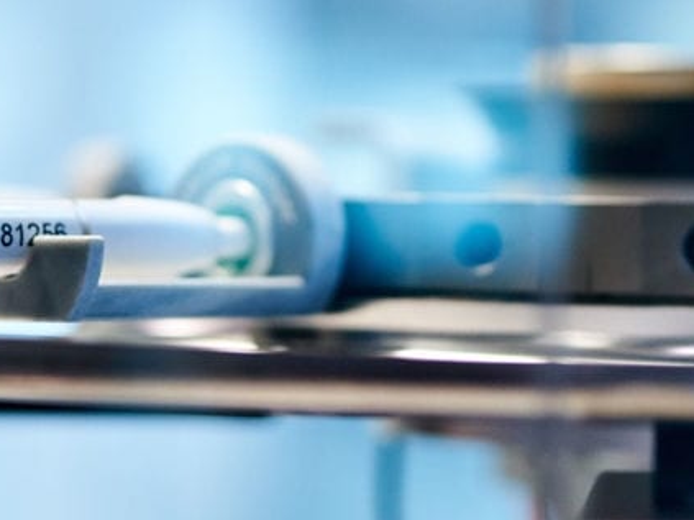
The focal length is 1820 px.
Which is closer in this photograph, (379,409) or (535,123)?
(379,409)

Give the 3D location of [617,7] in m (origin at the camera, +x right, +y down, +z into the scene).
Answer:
(0.16, -0.15, 1.06)

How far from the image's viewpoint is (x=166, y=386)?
292 mm

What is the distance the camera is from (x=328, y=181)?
0.36 metres

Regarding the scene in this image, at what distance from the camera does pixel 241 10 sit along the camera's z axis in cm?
149

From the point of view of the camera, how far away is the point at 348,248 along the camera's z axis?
0.36 meters

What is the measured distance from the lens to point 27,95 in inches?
56.5

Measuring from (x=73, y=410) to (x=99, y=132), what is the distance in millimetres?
1094

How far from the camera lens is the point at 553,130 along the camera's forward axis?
1.42ft

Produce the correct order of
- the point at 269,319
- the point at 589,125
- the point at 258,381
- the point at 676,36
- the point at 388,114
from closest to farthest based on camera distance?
1. the point at 258,381
2. the point at 269,319
3. the point at 589,125
4. the point at 388,114
5. the point at 676,36

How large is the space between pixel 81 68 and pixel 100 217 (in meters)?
1.15

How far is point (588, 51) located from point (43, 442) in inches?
40.4

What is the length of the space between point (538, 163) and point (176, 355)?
170mm

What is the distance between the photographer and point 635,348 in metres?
0.30

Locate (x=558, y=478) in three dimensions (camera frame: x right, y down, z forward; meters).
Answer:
(0.04, 0.04, 0.31)

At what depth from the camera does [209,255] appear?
1.10ft

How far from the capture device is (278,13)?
1.50 m

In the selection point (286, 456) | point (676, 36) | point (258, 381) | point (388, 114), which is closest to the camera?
point (258, 381)

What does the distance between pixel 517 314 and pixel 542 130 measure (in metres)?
0.11

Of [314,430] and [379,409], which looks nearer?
[379,409]

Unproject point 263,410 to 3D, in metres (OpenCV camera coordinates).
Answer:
(-0.01, 0.02, 0.30)

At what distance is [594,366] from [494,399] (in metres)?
0.02

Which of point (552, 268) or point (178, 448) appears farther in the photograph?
point (178, 448)
